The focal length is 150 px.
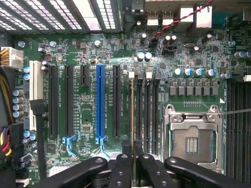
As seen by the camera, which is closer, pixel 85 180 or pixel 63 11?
pixel 85 180

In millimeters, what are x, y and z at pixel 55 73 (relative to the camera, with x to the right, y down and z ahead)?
(-90, -29, 199)

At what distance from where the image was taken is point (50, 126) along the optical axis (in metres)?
0.196

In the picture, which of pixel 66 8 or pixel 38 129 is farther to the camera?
pixel 38 129

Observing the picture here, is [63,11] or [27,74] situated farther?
[27,74]

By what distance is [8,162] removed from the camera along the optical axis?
0.594 ft

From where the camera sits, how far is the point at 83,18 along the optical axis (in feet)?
0.536

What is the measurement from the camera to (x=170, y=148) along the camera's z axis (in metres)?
0.196

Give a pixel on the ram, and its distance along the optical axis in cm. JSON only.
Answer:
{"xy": [134, 149], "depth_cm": 13.2}

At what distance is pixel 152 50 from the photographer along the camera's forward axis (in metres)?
0.199

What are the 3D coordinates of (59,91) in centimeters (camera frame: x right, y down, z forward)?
(-8.6, -0.6, 20.2)

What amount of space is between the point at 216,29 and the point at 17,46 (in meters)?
0.261

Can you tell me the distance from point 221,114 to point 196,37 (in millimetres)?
101

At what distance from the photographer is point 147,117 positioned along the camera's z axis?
7.78 inches

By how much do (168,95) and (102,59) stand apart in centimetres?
9.7

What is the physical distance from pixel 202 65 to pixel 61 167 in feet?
0.741

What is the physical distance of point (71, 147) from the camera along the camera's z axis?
19.1cm

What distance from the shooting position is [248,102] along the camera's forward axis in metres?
0.193
